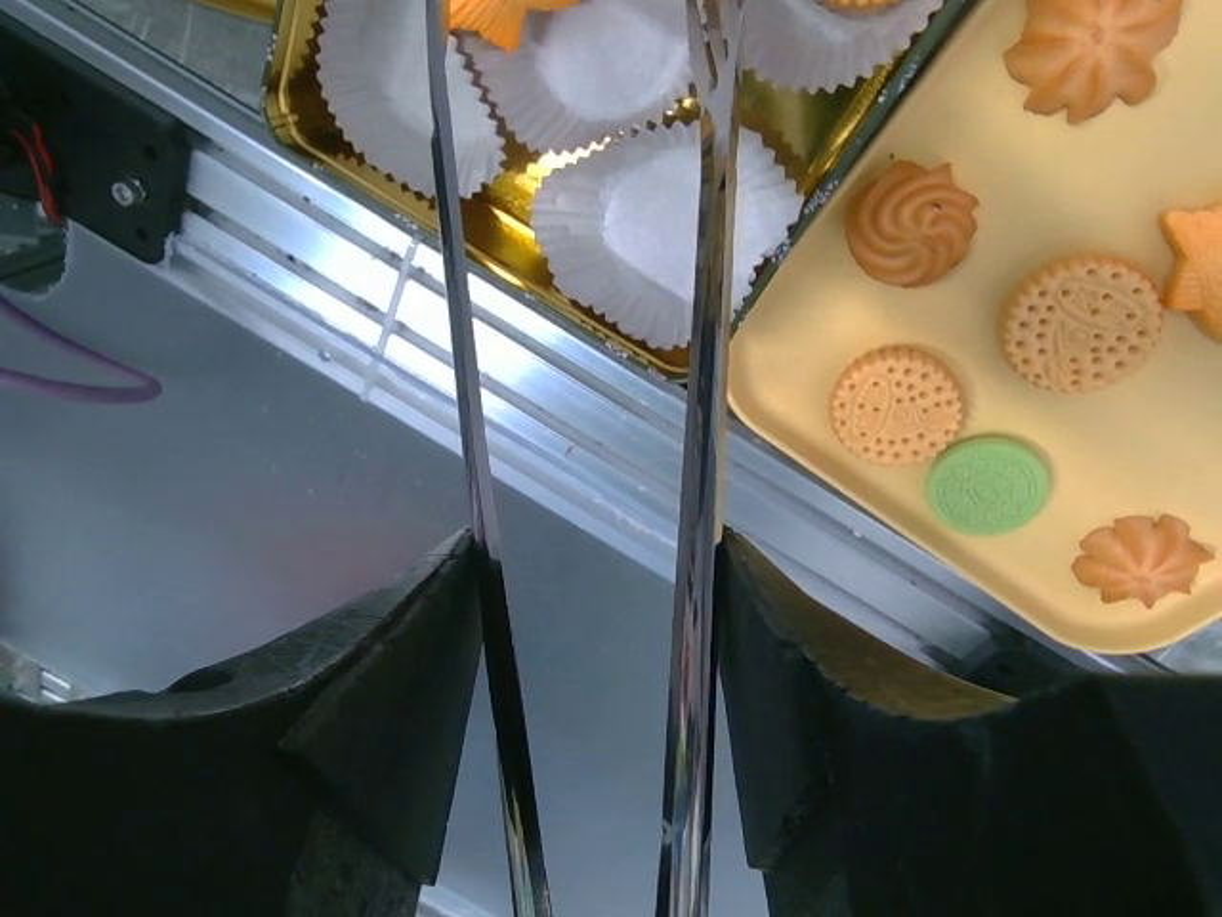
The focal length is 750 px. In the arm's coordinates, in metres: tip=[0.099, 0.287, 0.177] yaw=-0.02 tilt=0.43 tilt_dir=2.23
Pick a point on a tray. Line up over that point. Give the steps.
Tray: at (1127, 447)
Going straight down, the gripper lands at: (736, 287)
Offset right in the image ≈ 0.149 m
Offset up in the image ≈ -0.048 m
Image right, in the arm's axes = (cos(yaw), sin(yaw)) = (cos(-0.02), sin(-0.02)) = (1.000, -0.020)
Image up, in the arm's axes = (-sin(yaw), cos(yaw)) = (0.020, 1.000)
Move = offset right * image right + offset up * image up = 0.149 * (1.000, -0.020) + (-0.048) * (0.020, 1.000) = (0.148, -0.051) m
Goal = tip + move = (0.099, 0.287) + (0.148, -0.051) = (0.247, 0.236) m
Distance to move = sqrt(0.148^2 + (-0.051)^2) = 0.157 m
Lined up before moving (within 0.02 m)? 0.157 >= 0.02, so no
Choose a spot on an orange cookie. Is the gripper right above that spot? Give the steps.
Orange cookie: at (898, 400)
Going straight down, the gripper lands at: (736, 287)
Offset right in the image ≈ 0.065 m
Offset up in the image ≈ -0.035 m
Image right, in the arm's axes = (cos(yaw), sin(yaw)) = (cos(-0.02), sin(-0.02)) = (1.000, -0.020)
Image up, in the arm's axes = (-sin(yaw), cos(yaw)) = (0.020, 1.000)
Move = offset right * image right + offset up * image up = 0.065 * (1.000, -0.020) + (-0.035) * (0.020, 1.000) = (0.064, -0.036) m
Goal = tip + move = (0.099, 0.287) + (0.064, -0.036) = (0.163, 0.251) m
Distance to move = sqrt(0.064^2 + (-0.036)^2) = 0.073 m
Lined up (within 0.02 m)? 0.073 >= 0.02, so no
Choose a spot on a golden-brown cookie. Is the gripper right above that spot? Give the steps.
Golden-brown cookie: at (1138, 558)
Going straight down, the gripper lands at: (736, 287)
Offset right in the image ≈ 0.164 m
Offset up in the image ≈ -0.090 m
Image right, in the arm's axes = (cos(yaw), sin(yaw)) = (cos(-0.02), sin(-0.02)) = (1.000, -0.020)
Image up, in the arm's axes = (-sin(yaw), cos(yaw)) = (0.020, 1.000)
Move = offset right * image right + offset up * image up = 0.164 * (1.000, -0.020) + (-0.090) * (0.020, 1.000) = (0.162, -0.093) m
Goal = tip + move = (0.099, 0.287) + (0.162, -0.093) = (0.261, 0.194) m
Distance to move = sqrt(0.162^2 + (-0.093)^2) = 0.187 m
Lined up (within 0.02 m)? 0.187 >= 0.02, so no
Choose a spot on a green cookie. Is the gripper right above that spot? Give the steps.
Green cookie: at (990, 482)
Going straight down, the gripper lands at: (736, 287)
Offset right in the image ≈ 0.104 m
Offset up in the image ≈ -0.067 m
Image right, in the arm's axes = (cos(yaw), sin(yaw)) = (cos(-0.02), sin(-0.02)) = (1.000, -0.020)
Image up, in the arm's axes = (-sin(yaw), cos(yaw)) = (0.020, 1.000)
Move = offset right * image right + offset up * image up = 0.104 * (1.000, -0.020) + (-0.067) * (0.020, 1.000) = (0.103, -0.069) m
Goal = tip + move = (0.099, 0.287) + (0.103, -0.069) = (0.202, 0.218) m
Distance to move = sqrt(0.103^2 + (-0.069)^2) = 0.124 m
Lined up (within 0.02 m)? 0.124 >= 0.02, so no
